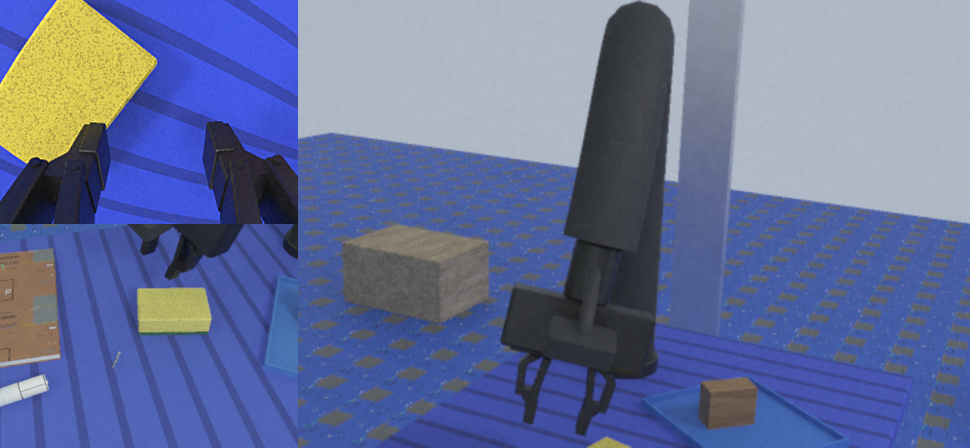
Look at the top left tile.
### What is the depth value of the sponge at (65, 81)?
That's 13.1 cm.

### Is the spot at pixel (189, 144) more in the foreground than the spot at pixel (166, 14)? Reply YES or NO.
NO.

### Is the spot at pixel (45, 66) more in the foreground than the spot at pixel (121, 209)? Reply YES or NO.
YES.

### What distance separates the spot at pixel (60, 12) from the camera?
Approximately 11.8 cm.

### quick q: the spot at pixel (38, 75) under 5 cm from the cam? Reply YES or NO.
NO.

### Camera-to-spot at pixel (24, 80) range?
That's 12.7 cm.

### Not the pixel distance, the real one: how far is the sponge at (65, 81) from the spot at pixel (38, 75)?
I'd say 1.6 cm.

### Any idea how far the spot at pixel (121, 209) is from the spot at pixel (45, 66)?
Straight line: 13.9 cm.

